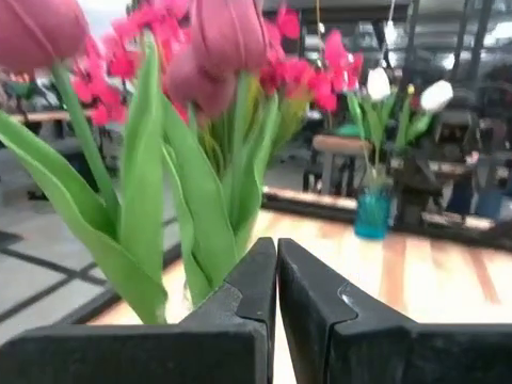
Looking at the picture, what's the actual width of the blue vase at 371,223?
About 6.3 cm
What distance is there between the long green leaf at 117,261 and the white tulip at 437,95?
About 60.5 cm
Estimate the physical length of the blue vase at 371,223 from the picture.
About 10.3 cm
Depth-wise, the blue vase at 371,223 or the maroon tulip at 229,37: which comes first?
The maroon tulip
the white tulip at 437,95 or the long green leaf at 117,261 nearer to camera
The long green leaf
